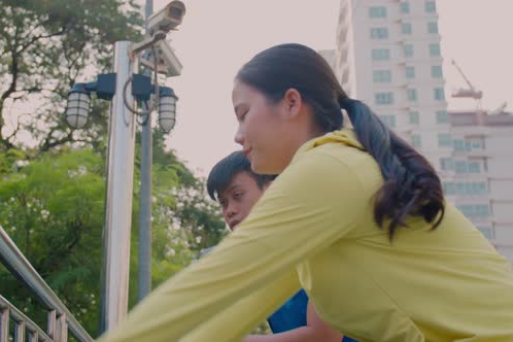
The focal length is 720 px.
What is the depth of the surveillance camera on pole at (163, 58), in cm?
557.0
